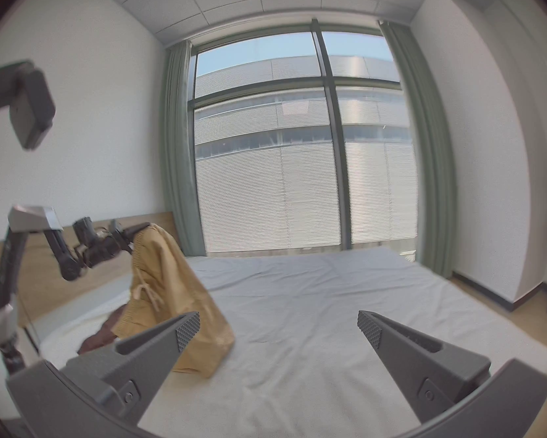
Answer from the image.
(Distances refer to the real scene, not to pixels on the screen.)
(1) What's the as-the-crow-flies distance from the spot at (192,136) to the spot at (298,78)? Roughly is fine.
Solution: 1.2 meters
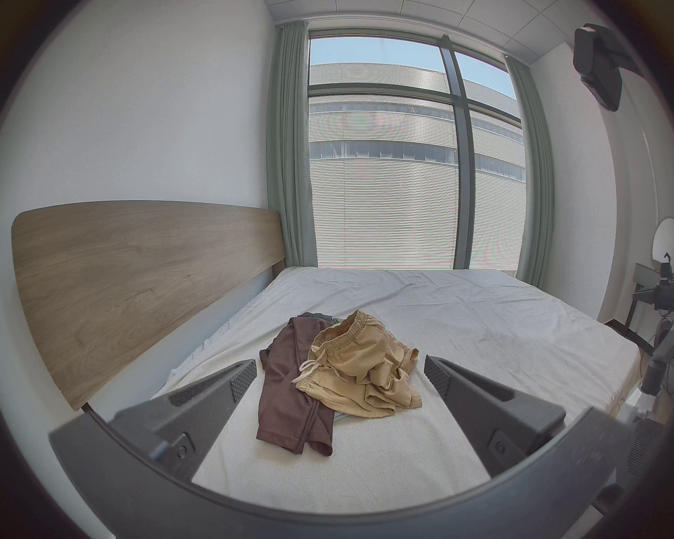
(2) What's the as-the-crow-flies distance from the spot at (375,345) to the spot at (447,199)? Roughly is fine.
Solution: 1.6 meters
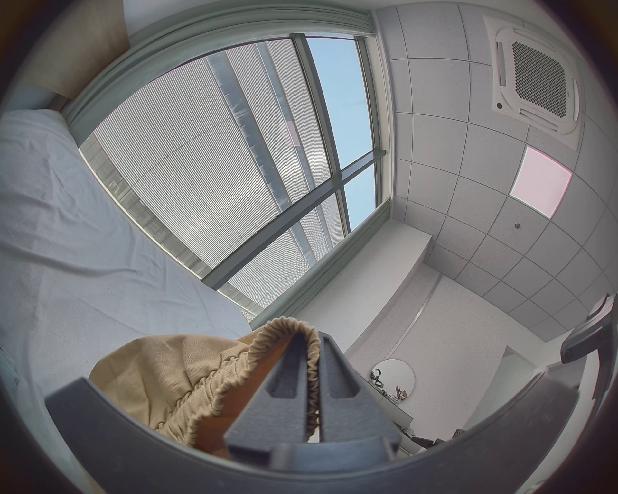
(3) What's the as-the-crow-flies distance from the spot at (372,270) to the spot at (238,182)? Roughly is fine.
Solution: 1.9 meters
